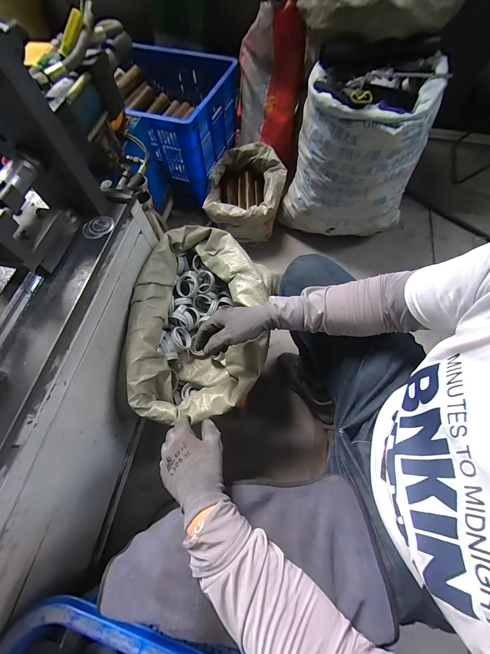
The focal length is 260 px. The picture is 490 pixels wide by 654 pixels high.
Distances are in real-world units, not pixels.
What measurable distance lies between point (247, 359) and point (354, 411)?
0.808ft

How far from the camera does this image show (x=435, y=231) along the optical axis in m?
1.108

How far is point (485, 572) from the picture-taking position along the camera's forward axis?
200 millimetres

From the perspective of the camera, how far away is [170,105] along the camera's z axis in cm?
122.7

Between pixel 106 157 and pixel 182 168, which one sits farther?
pixel 182 168

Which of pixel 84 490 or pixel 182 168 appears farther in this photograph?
pixel 182 168

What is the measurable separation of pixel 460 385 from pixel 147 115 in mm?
1162

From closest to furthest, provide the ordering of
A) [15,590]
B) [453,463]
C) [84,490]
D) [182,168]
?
[453,463] < [15,590] < [84,490] < [182,168]

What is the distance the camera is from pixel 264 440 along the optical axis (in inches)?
33.64

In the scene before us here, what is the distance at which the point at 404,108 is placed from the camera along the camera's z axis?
0.690 meters

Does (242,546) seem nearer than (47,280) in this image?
Yes

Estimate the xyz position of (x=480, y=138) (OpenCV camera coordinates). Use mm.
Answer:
(1102, -883, 1221)

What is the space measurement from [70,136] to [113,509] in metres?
0.878

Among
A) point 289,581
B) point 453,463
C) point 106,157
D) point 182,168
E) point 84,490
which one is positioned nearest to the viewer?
point 453,463

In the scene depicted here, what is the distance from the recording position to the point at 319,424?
0.849m

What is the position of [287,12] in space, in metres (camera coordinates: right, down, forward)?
(0.129, -0.960, 0.796)

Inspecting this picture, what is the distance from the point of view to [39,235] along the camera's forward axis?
429mm

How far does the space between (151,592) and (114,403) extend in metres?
0.395

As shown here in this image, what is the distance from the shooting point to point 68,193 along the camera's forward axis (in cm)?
50.7

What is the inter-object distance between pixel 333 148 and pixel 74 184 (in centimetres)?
72.3

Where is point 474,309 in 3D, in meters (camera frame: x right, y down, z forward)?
(0.245, -0.018, 0.278)

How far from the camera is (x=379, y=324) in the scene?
45.8cm

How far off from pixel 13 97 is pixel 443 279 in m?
0.629
